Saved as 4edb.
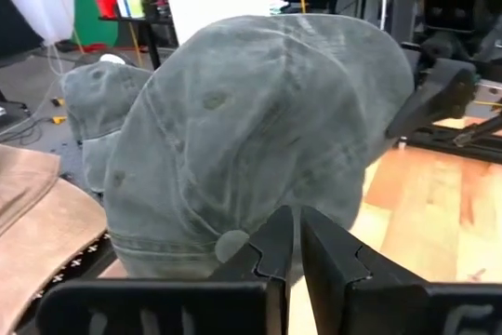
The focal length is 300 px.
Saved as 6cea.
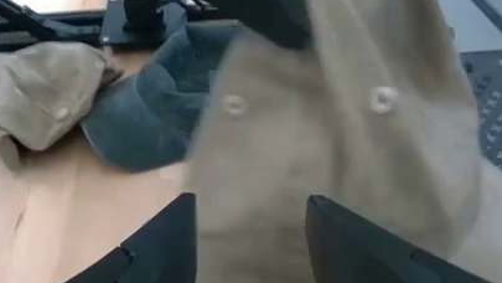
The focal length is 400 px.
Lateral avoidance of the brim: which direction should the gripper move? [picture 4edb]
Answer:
Right.
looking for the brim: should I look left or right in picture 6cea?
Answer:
Left.
